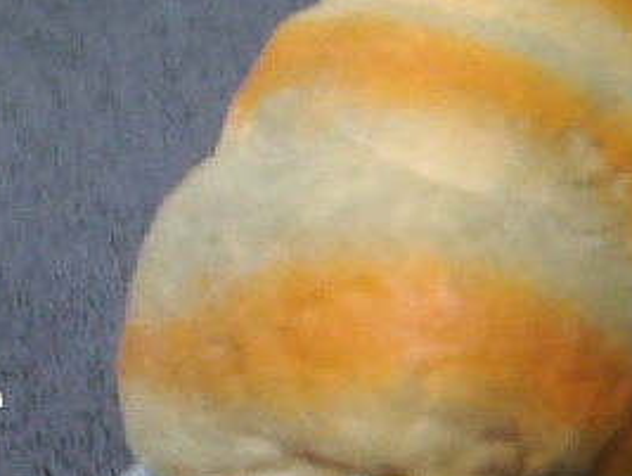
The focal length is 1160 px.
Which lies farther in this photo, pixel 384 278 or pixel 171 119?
pixel 171 119

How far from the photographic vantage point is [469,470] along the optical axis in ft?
0.33

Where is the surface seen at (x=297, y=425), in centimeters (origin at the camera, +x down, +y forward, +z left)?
(1.7, 10.7, 0.2)

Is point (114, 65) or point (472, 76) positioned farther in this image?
point (114, 65)

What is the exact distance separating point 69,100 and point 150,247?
0.44 meters

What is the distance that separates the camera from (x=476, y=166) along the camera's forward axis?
11.0 centimetres

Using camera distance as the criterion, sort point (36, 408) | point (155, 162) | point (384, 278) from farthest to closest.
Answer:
point (155, 162) → point (36, 408) → point (384, 278)

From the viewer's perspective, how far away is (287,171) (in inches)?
4.61

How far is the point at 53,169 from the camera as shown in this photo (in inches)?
20.62

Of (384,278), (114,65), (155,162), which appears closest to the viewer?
(384,278)

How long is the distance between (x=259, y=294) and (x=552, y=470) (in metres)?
0.03

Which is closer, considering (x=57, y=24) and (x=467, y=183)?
(x=467, y=183)

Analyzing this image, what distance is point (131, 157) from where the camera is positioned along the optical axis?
52.0 centimetres

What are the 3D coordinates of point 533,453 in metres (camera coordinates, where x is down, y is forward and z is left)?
(0.019, 0.102, -0.019)

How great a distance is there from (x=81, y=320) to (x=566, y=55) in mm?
368

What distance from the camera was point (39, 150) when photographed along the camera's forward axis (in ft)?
1.75

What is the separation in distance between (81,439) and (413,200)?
34.3cm

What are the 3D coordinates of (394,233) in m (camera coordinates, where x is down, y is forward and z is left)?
(0.000, 0.106, -0.007)

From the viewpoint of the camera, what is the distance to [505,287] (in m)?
0.10

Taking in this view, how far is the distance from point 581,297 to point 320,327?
0.95 inches

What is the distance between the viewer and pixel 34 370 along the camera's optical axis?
0.45 meters

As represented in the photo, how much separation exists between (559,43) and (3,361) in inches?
14.68

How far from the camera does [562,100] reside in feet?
0.37
